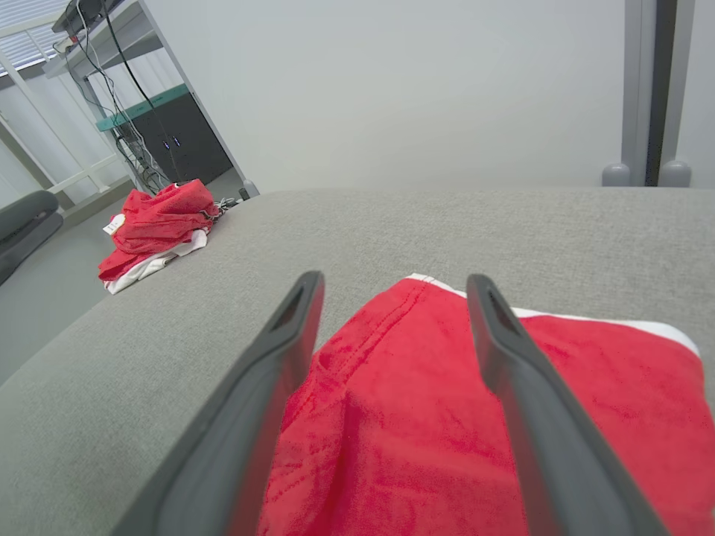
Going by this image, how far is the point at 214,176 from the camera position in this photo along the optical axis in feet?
7.238

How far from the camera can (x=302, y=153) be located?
0.943 m

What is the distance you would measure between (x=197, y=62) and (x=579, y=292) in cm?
106.7

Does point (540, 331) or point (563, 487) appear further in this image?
point (540, 331)

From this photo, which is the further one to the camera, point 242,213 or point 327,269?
point 242,213

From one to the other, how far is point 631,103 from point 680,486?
543 millimetres

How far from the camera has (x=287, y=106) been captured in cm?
86.3

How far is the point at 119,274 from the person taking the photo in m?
0.508

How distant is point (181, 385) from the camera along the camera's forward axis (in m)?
0.288

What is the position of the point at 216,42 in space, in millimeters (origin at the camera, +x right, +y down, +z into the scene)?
(-328, -527, 863)

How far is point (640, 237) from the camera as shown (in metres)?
0.228

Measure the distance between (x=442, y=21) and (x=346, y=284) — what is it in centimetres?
47.9

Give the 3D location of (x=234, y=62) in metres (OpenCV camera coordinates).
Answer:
(-0.287, -0.484, 0.873)

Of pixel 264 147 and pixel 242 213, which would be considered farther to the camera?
pixel 264 147

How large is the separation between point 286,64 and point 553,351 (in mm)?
823

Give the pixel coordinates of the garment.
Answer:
(402, 416)

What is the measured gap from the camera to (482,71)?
0.548 meters

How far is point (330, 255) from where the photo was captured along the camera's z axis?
353 millimetres
